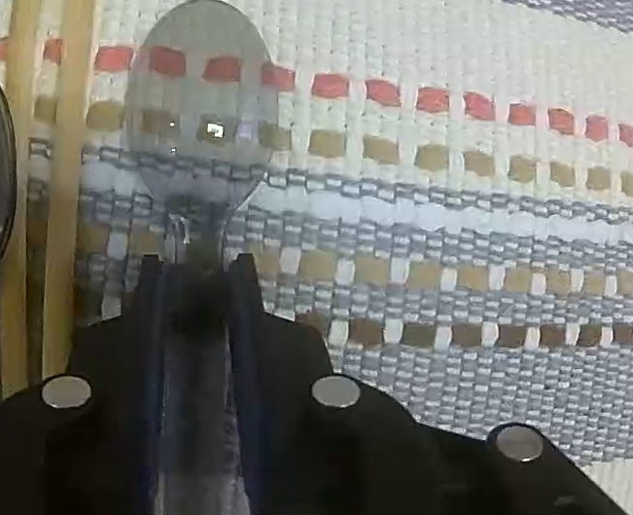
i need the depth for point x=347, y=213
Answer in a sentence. Point x=347, y=213 sits about 0.139 m away.
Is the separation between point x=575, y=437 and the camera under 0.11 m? No.
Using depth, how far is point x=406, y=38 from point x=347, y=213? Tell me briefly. About 0.046 m, straight-line.
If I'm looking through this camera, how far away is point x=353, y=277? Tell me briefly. 0.139 m, roughly.
